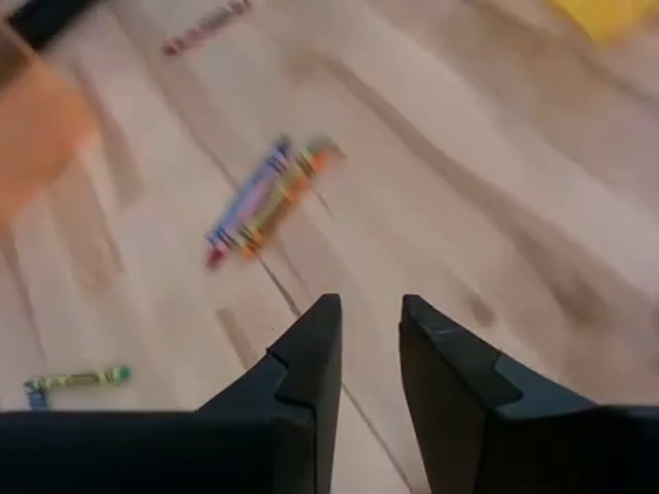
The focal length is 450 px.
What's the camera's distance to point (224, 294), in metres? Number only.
0.292
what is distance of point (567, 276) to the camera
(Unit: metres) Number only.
0.221
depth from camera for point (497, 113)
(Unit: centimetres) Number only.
26.7
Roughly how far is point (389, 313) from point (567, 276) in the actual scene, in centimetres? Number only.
9.3
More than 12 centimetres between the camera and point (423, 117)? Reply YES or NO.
YES
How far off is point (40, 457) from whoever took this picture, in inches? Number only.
1.4
